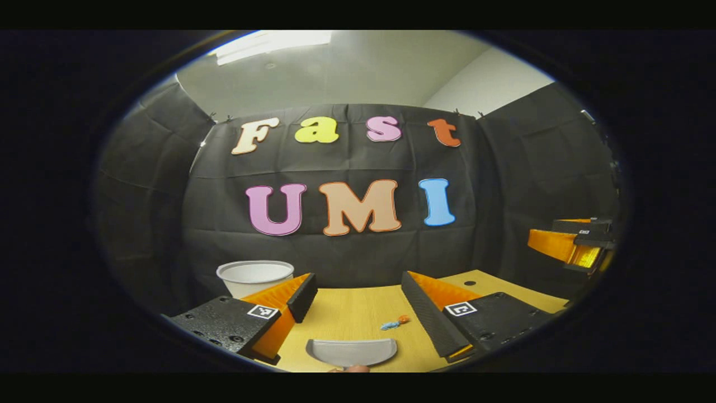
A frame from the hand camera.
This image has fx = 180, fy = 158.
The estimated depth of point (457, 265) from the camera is 73.0 centimetres.
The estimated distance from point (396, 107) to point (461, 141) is 43.3 centimetres.
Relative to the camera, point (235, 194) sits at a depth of 75.8 centimetres.
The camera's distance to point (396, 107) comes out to 85.8 centimetres.
